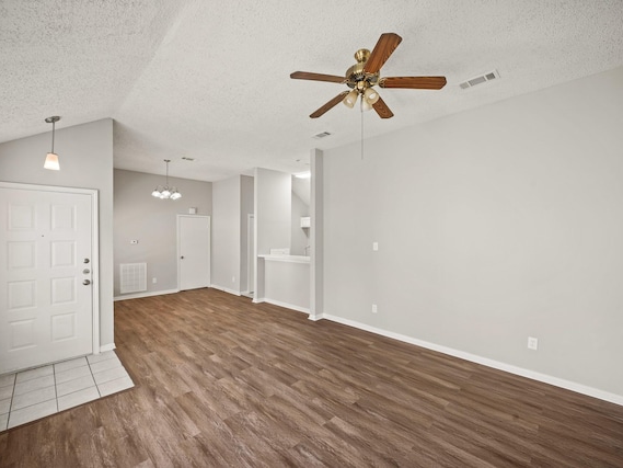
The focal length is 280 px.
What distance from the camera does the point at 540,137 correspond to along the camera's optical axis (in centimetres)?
295

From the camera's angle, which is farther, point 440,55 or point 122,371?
point 122,371

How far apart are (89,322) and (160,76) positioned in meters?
2.99

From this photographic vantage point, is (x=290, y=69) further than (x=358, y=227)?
No

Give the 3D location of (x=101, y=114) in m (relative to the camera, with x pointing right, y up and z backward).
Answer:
(-2.45, 1.39, -3.16)

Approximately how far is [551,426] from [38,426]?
3974 mm

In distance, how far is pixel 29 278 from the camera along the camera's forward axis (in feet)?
9.68

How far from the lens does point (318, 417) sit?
7.52 feet

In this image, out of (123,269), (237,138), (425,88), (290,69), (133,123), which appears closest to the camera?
(425,88)

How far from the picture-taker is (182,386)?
2692 millimetres

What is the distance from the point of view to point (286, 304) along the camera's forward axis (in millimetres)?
5712

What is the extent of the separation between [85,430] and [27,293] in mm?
1861

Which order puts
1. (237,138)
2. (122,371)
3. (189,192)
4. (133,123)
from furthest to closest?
(189,192), (237,138), (133,123), (122,371)

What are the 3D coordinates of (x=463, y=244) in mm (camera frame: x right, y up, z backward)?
(1808, -131, -3445)

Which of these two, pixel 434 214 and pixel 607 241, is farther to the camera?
pixel 434 214

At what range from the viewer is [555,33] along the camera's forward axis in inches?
82.7

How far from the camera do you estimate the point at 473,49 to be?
227 cm

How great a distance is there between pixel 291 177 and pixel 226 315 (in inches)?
143

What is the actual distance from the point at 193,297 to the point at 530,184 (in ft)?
20.9

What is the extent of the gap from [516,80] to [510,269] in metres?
1.88

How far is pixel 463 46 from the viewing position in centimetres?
222

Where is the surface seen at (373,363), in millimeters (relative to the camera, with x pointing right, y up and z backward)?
(707, -1491, -3273)

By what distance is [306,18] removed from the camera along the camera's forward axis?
6.14ft
